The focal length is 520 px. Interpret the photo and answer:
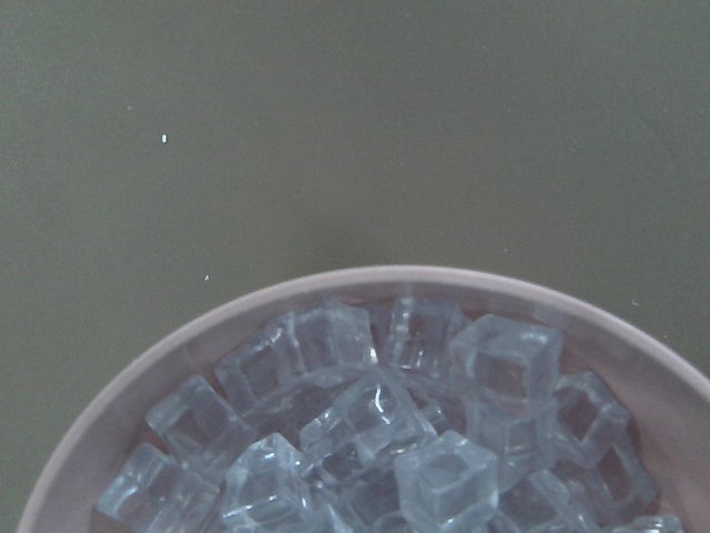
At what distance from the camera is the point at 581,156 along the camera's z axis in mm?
205

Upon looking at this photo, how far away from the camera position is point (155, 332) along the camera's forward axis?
0.718 ft

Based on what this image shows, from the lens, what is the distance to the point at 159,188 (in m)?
0.216

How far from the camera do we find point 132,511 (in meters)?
0.149

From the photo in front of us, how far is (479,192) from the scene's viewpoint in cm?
20.8

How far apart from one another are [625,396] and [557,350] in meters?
0.029

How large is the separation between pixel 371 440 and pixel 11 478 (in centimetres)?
17.6

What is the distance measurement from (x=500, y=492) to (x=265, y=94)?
0.557ft

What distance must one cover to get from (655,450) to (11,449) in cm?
25.2

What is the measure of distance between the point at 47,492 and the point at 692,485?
0.173 metres

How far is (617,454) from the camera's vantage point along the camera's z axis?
15.9 centimetres

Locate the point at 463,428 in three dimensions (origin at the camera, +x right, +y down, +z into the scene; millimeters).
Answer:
(32, 47, 152)

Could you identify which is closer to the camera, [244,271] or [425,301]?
[425,301]

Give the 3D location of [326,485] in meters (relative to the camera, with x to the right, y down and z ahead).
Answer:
(-0.009, 0.066, 0.159)

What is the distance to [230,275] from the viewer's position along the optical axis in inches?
8.55

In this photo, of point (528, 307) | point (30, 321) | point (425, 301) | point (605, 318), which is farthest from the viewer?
point (30, 321)

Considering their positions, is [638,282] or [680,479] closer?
[680,479]

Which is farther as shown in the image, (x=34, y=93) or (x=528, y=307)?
(x=34, y=93)

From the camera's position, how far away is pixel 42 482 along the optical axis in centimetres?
12.4

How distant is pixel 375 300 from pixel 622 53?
14.8 cm

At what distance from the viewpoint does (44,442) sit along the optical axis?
223 millimetres

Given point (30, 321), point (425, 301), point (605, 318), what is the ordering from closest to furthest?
point (425, 301), point (605, 318), point (30, 321)

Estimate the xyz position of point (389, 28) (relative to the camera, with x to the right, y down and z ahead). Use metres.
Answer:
(0.014, -0.097, 0.208)
